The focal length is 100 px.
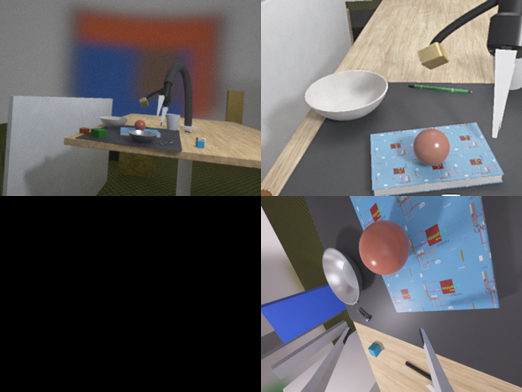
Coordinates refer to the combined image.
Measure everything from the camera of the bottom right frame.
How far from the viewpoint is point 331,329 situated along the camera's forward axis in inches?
91.29

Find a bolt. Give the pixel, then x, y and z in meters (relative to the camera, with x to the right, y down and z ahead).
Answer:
(364, 315), at (-0.074, 0.059, 0.278)

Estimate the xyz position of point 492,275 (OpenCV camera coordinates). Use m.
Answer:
(0.095, -0.018, 0.096)

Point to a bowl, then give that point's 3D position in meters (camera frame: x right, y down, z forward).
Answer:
(342, 275), at (-0.126, -0.047, 0.263)

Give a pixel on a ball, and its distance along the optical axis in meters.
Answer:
(384, 247), 0.090 meters

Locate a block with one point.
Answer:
[430,386]

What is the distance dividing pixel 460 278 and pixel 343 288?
257 mm

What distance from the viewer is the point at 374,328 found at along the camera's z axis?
0.950 feet

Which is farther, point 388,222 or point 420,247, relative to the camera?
point 420,247

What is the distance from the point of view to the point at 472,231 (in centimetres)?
9.2

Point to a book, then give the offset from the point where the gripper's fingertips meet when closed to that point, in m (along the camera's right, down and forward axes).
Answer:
[437,251], offset (0.060, -0.092, -0.017)

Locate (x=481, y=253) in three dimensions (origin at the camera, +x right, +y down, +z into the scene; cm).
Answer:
(8.3, -3.7, 9.4)

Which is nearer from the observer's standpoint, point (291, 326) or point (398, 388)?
point (398, 388)

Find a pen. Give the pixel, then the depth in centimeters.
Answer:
(418, 371), 24.0 centimeters

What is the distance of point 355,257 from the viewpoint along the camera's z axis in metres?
0.217

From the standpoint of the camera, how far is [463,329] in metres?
0.148

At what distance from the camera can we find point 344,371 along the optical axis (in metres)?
0.949

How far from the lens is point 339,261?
24.0 centimetres

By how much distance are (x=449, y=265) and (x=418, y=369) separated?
24.9 cm

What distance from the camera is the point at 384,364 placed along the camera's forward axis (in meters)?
0.352

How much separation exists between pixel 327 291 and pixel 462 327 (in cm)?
173.6

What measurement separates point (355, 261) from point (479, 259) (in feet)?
0.679

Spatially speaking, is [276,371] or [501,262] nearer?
[501,262]
